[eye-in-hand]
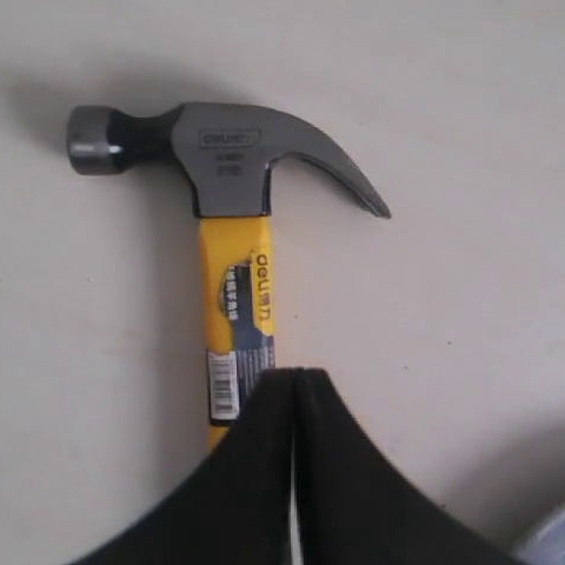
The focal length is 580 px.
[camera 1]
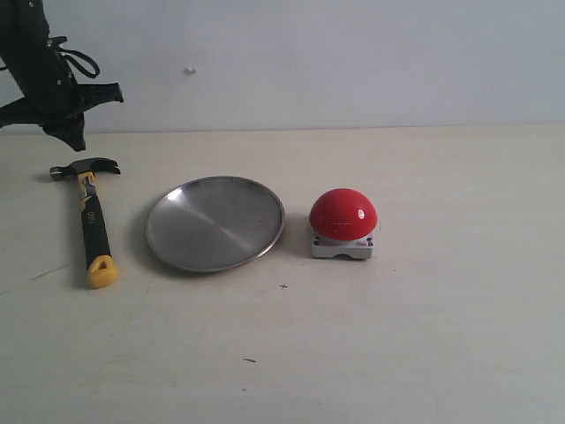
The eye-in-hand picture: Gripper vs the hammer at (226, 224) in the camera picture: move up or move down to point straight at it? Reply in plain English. Move the hand up.
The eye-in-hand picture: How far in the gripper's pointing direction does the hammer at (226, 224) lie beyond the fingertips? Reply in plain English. 3.3 inches ahead.
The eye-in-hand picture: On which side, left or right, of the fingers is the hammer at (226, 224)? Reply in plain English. Pretty sure it's left.
